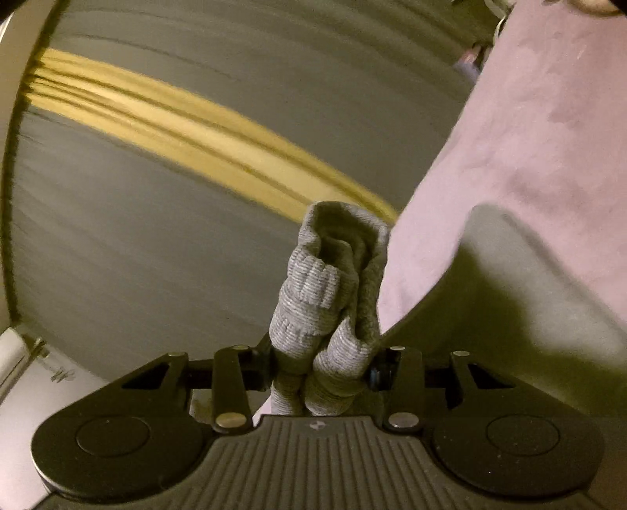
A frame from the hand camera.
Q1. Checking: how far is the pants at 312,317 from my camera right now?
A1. The camera is 0.094 m from the pants at 312,317.

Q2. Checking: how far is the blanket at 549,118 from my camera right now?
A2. The camera is 0.230 m from the blanket at 549,118.

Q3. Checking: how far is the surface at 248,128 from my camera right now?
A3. The camera is 1.072 m from the surface at 248,128.

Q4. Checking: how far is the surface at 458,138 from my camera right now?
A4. The camera is 0.422 m from the surface at 458,138.

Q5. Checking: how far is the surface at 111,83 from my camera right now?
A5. The camera is 0.953 m from the surface at 111,83.

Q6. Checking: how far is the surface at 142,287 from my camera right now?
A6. The camera is 1.334 m from the surface at 142,287.

